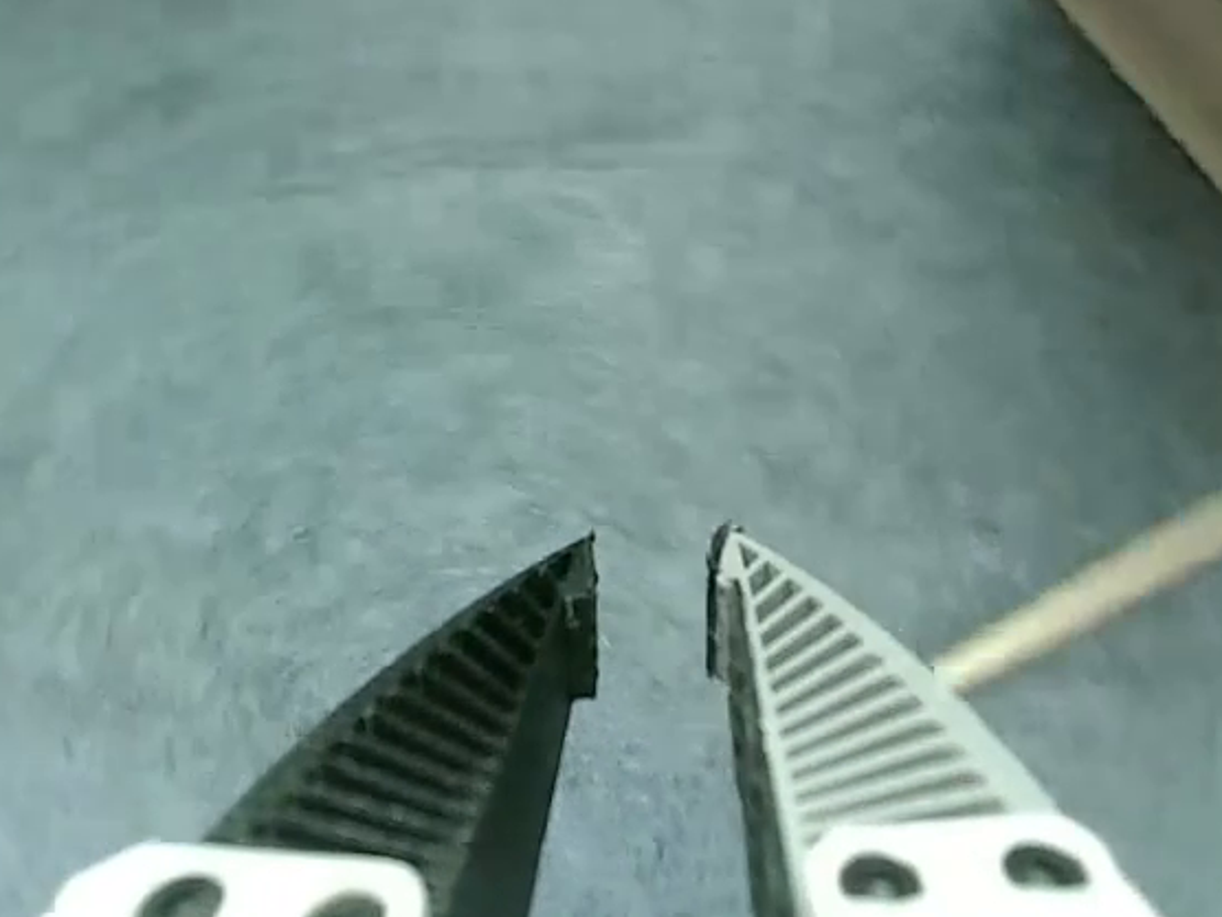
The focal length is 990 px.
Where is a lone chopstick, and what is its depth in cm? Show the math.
Position in the image: (1159, 553)
Edges: (1141, 536), (1170, 585)
Size in the image = sqrt((1170 - 1141)^2 + (585 - 536)^2) = 57 px
Physical size ≈ 1.2 cm
Depth = focal length * physical size / size in the image = 990 * 1.2 / 57 = 20.8 cm
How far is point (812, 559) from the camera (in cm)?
22.8
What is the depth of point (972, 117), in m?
0.21
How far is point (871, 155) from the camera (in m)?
0.22
